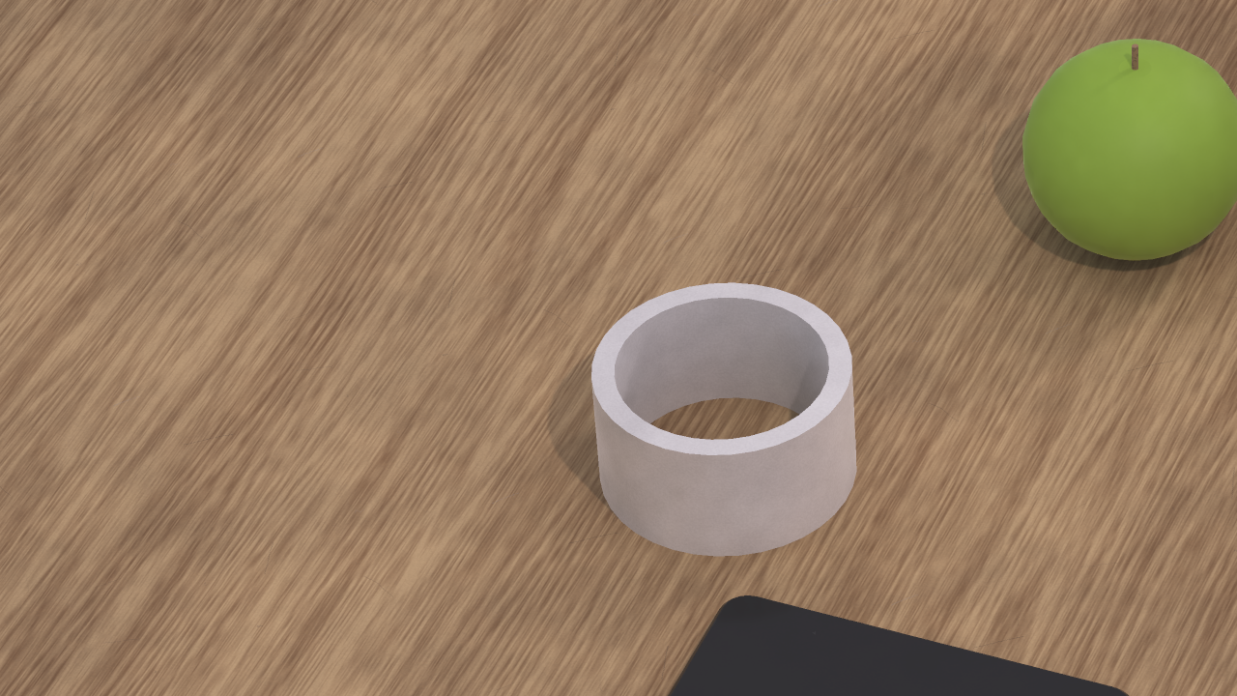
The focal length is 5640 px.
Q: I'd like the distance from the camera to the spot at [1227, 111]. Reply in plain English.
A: Seen from the camera, the spot at [1227, 111] lies at a depth of 6.8 feet.
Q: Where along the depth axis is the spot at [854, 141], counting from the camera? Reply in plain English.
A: The photo places the spot at [854, 141] at a depth of 7.1 feet.
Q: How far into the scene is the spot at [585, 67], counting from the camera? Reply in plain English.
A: The spot at [585, 67] sits 7.2 feet from the camera.
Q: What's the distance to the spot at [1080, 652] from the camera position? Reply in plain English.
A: The z-distance from the camera to the spot at [1080, 652] is 6.4 feet.
